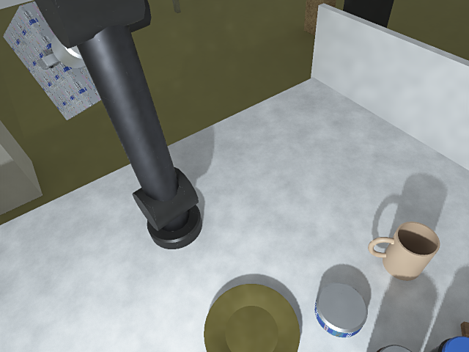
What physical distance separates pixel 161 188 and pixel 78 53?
1.009 ft

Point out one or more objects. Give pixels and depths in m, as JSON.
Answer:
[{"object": "mug", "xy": [401, 257], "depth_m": 0.569}, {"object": "box", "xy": [61, 78], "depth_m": 0.710}]

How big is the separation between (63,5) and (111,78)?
0.330 feet

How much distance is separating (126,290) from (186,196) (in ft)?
0.719

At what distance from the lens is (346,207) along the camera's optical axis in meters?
0.728

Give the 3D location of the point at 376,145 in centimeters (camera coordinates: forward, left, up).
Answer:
(85.0, -36.9, 7.9)

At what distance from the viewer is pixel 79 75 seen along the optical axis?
700 mm

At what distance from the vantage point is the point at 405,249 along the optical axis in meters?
0.551

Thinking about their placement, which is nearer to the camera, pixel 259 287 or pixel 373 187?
pixel 259 287

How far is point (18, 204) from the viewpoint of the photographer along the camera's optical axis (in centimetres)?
161.2

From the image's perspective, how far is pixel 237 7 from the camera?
3053 millimetres

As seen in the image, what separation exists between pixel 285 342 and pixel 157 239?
313 millimetres

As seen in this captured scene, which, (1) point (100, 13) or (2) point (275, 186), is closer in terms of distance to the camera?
(1) point (100, 13)

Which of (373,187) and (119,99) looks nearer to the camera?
(119,99)

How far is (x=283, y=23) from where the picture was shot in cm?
275.2

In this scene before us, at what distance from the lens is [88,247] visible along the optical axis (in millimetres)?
712

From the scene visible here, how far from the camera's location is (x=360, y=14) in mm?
1922

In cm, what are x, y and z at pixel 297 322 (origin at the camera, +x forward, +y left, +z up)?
(55.8, -10.7, -25.0)
